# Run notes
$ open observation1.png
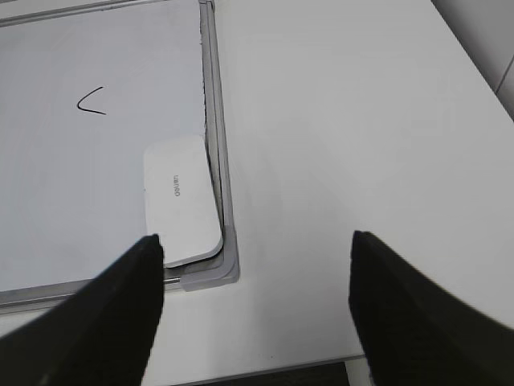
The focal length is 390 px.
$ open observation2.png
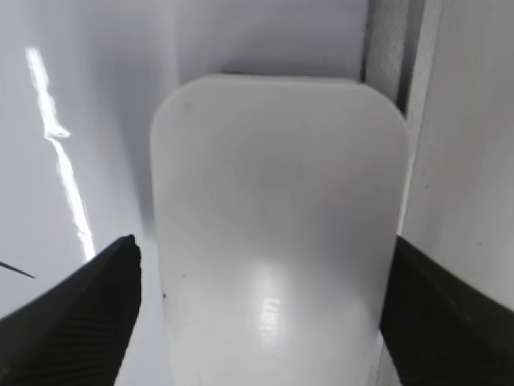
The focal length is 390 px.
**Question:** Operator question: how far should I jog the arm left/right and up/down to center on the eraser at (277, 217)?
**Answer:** right: 5 mm, then up: 24 mm

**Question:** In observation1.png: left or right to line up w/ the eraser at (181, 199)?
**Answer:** left

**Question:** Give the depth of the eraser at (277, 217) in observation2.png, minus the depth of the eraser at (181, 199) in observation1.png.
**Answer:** -239 mm

